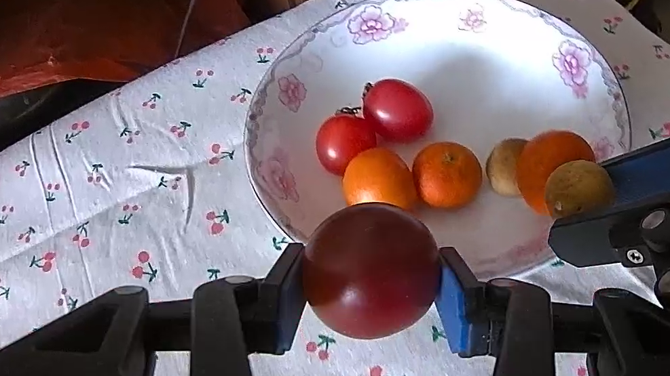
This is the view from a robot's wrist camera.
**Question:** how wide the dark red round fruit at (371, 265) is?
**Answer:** 1.5 inches

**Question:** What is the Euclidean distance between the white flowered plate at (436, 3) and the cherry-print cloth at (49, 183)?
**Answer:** 10.1 inches

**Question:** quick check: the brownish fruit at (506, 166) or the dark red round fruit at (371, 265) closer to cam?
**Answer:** the dark red round fruit

